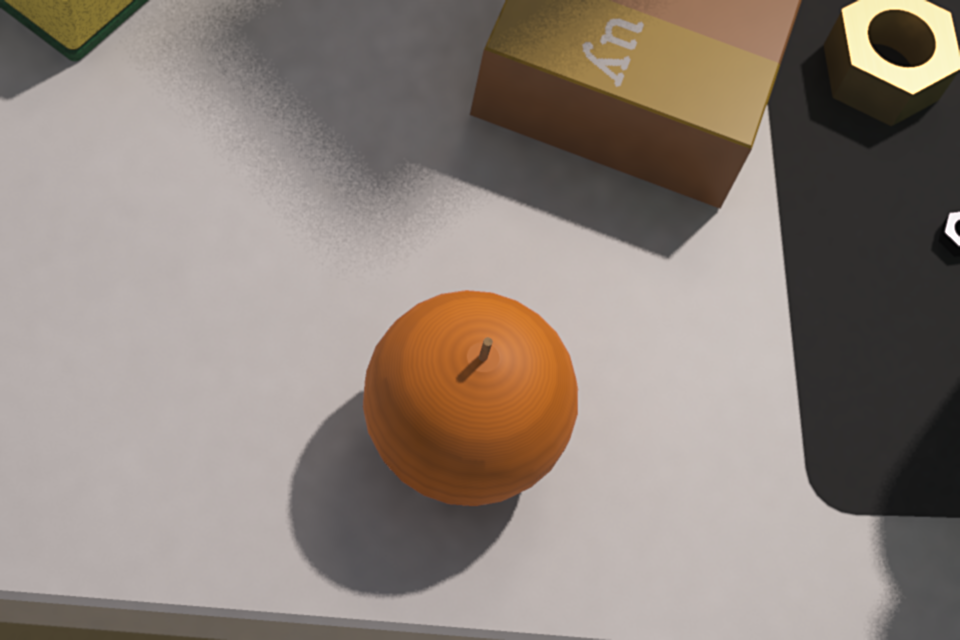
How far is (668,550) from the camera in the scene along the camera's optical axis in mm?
472

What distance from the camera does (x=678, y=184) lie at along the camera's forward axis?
52.0 centimetres

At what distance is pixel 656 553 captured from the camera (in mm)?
471

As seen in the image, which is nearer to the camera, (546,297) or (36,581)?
(36,581)

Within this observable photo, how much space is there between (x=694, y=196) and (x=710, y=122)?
0.037 meters

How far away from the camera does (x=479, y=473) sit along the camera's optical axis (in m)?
0.431

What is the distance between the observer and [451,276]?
1.648 ft

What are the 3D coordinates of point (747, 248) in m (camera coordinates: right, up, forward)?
(0.087, 0.023, 0.520)

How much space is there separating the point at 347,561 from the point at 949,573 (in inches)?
7.11

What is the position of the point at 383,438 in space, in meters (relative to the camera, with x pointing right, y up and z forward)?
(-0.027, -0.033, 0.439)

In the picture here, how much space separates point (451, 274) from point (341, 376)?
5.0 centimetres

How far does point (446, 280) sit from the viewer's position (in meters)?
0.501

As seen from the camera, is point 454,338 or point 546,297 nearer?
point 454,338

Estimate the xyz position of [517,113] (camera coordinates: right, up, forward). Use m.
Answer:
(0.012, 0.067, 0.517)

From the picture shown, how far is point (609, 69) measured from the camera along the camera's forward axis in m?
0.496

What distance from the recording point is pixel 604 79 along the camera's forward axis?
494mm

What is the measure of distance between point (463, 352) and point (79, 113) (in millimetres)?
166

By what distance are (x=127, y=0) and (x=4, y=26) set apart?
0.041 meters

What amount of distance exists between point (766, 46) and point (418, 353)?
0.534 feet

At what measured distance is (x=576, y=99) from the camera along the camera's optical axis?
1.639 ft
